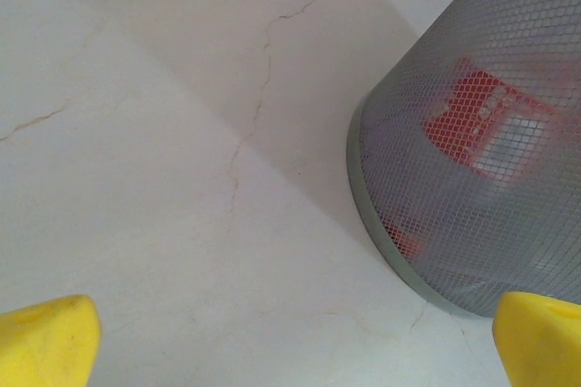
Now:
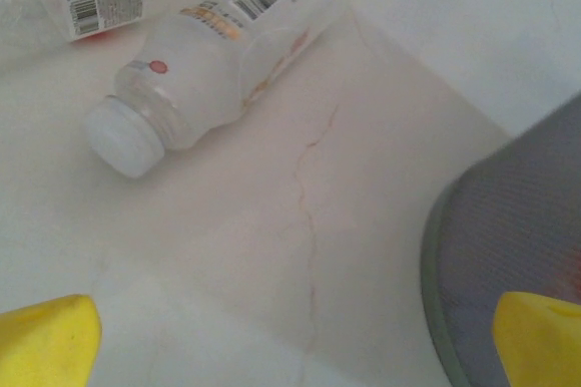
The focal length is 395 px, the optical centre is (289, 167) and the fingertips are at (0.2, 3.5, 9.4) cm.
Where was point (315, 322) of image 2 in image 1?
[256, 123]
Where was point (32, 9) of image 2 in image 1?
out of view
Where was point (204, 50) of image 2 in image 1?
out of view
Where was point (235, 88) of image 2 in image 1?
out of view
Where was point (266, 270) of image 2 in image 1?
[227, 78]
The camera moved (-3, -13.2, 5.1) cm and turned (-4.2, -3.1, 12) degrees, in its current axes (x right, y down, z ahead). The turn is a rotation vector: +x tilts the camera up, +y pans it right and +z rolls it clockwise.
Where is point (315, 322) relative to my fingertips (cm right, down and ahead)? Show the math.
In image 1: (256, 123)
Lens distortion: small
Corrected for the turn = (256, 123) rotated by (4.2, 3.1, -12) degrees = (266, 99)
Parallax in y = 99 - 322 = -223 px
Pixels from centre = 99 - 167 = -68 px
Depth = (focal length * move down - pixels from centre * move ahead) / parallax = (395 * (-13.2) - (-68) * 5.1) / (-223) = (-5214 - (-346.8)) / (-223) = -4867.2 / (-223) = 21.8 cm
Right of the camera = (x - centre x) * depth / focal length = (315 - 289) * 21.8 / 395 = 1.4 cm
Down from the camera = (y - centre y) * depth / focal length = (322 - 167) * 21.8 / 395 = 8.6 cm
From the fingertips = (right, down, depth) - fingertips = (1.4, 8.6, 21.8) - (0.2, 3.5, 9.4) = (1.2, 5.1, 12.4) cm
Would the fingertips close on that exact spot? no
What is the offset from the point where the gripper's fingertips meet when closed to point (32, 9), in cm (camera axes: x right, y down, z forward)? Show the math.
In image 1: out of view, so can't triangulate
Depth by eye ~ 20.9 cm
Right of the camera ~ -13.8 cm
Down from the camera ~ -8.5 cm
From the fingertips = (right, down, depth) - fingertips = (-13.8, -8.5, 20.9) - (0.2, 3.5, 9.4) = (-14.0, -12.0, 11.5) cm
Would the fingertips close on that exact spot? no
